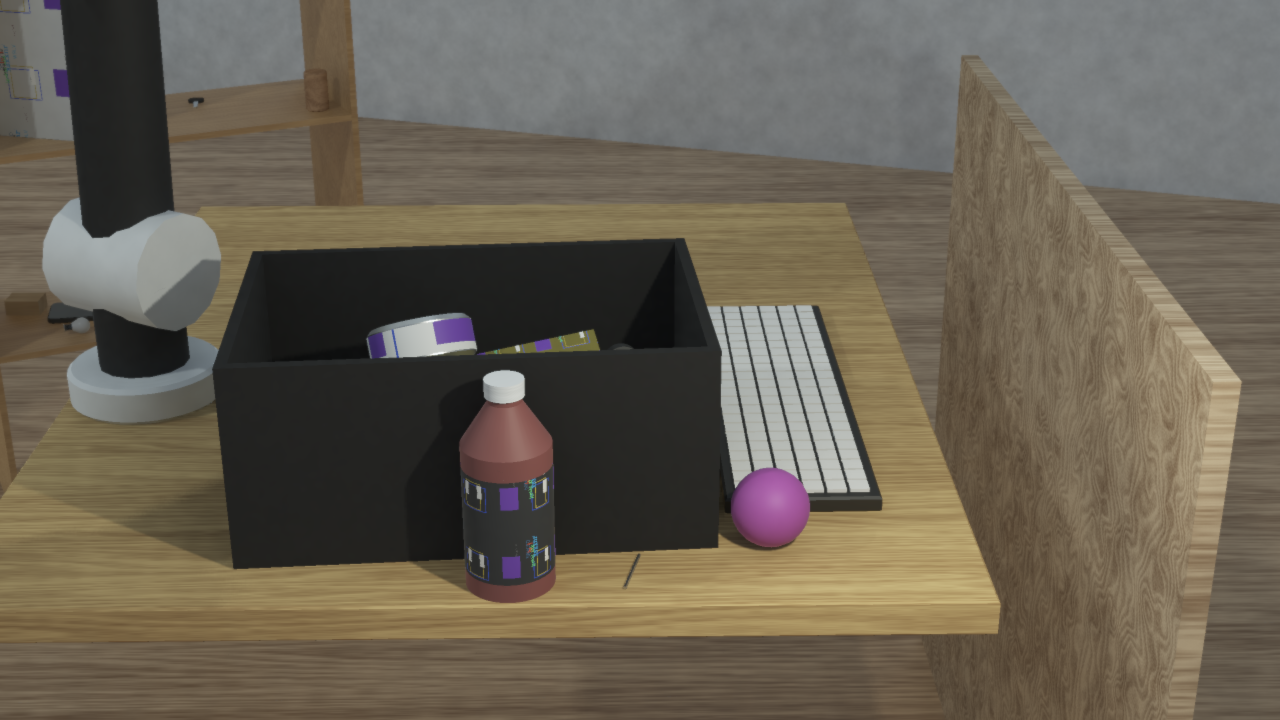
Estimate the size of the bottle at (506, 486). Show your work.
Actual size: about 17.7 cm
Endpoints: (503, 371), (510, 602)
Apparent size = sqrt((510 - 503)^2 + (602 - 371)^2) = 231 px
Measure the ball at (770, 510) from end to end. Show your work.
Actual size: about 6.1 cm
Endpoints: (770, 468), (770, 546)
Apparent size = 546 - 468 = 78 px
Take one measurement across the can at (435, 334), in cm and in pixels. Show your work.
Actual size: about 8.3 cm
Endpoints: (367, 338), (473, 333)
Apparent size = sqrt((473 - 367)^2 + (338 - 333)^2) = 106 px
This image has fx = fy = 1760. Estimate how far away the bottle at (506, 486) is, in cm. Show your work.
Distance from the camera = focal length * actual size / apparent size = 1760 * 17.7 / 231 = 134.9 cm
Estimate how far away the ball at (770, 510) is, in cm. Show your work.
Distance from the camera = focal length * actual size / apparent size = 1760 * 6.1 / 78 = 137.6 cm
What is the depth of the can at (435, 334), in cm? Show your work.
Distance from the camera = focal length * actual size / apparent size = 1760 * 8.3 / 106 = 137.8 cm
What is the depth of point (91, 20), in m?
1.502
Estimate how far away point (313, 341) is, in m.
1.571
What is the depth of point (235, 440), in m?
1.329
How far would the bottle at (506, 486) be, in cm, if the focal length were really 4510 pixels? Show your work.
Distance from the camera = focal length * actual size / apparent size = 4510 * 17.7 / 231 = 345.6 cm
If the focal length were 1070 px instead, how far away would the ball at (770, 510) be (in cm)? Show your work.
Distance from the camera = focal length * actual size / apparent size = 1070 * 6.1 / 78 = 83.7 cm
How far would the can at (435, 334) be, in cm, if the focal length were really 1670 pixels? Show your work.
Distance from the camera = focal length * actual size / apparent size = 1670 * 8.3 / 106 = 130.8 cm
